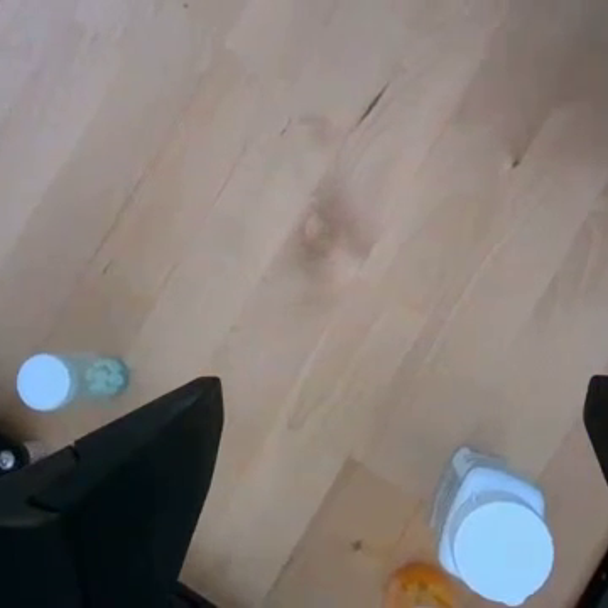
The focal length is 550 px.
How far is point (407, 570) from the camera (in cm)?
29.5
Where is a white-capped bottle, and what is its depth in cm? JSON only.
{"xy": [497, 539], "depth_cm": 21.4}
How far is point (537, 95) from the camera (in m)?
0.312
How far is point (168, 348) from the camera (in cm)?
31.6
